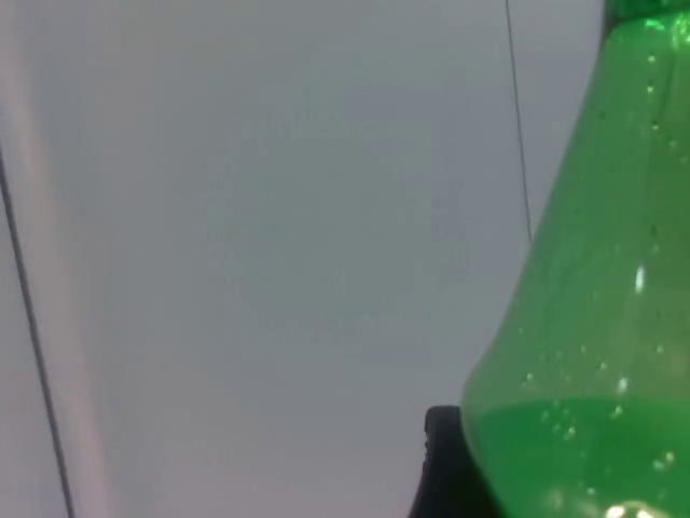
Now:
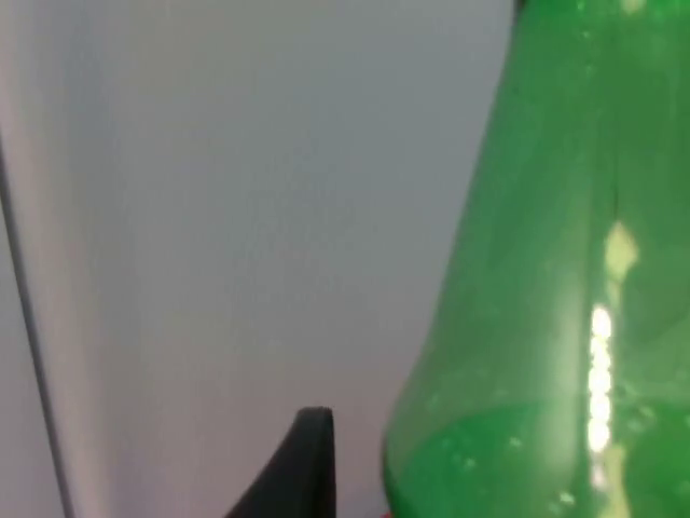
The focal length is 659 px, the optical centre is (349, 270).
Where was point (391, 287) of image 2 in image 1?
out of view
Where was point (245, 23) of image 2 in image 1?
out of view
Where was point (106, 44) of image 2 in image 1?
out of view
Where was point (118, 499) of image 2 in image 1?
out of view
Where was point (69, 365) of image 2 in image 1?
out of view
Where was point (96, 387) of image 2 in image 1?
out of view
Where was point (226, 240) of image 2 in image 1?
out of view
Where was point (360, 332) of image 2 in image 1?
out of view
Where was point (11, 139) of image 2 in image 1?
out of view
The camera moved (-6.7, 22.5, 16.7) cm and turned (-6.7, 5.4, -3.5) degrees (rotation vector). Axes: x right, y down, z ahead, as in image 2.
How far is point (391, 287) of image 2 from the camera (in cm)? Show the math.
In image 1: out of view, so can't triangulate
Depth ≈ 28.1 cm
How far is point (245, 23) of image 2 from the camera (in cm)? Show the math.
In image 1: out of view, so can't triangulate
Depth ≈ 22.7 cm
